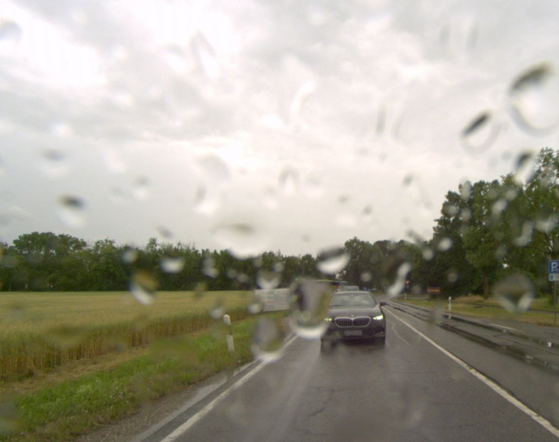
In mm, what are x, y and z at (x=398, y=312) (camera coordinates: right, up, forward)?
(7646, -5711, 23471)

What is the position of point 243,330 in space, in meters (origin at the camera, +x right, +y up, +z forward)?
(-1.29, -4.22, 15.25)

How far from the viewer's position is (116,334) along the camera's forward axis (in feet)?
42.0

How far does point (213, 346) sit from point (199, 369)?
3583 millimetres

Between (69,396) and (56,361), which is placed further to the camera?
(56,361)

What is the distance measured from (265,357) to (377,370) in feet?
10.9

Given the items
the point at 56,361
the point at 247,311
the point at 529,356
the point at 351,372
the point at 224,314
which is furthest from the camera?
the point at 247,311

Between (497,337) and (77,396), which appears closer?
(77,396)

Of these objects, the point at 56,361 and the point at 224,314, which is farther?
the point at 224,314

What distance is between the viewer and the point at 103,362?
11.1m

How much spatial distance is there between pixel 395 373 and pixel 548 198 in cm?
2921

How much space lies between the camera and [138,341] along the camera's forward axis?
1369 cm

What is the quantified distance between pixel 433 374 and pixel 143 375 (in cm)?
566

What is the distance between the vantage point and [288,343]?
11892 millimetres

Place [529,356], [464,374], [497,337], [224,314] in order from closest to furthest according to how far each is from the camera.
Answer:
[464,374], [529,356], [497,337], [224,314]

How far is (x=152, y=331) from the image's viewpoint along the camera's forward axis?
1481 cm

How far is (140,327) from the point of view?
13.7m

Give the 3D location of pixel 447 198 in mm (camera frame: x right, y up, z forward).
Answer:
(19578, 2779, 43643)

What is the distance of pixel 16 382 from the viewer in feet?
29.1

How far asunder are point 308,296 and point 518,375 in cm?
5386

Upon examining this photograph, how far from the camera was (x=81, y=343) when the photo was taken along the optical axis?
1123 centimetres

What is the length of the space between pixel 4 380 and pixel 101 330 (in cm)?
361

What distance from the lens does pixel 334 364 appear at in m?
8.17
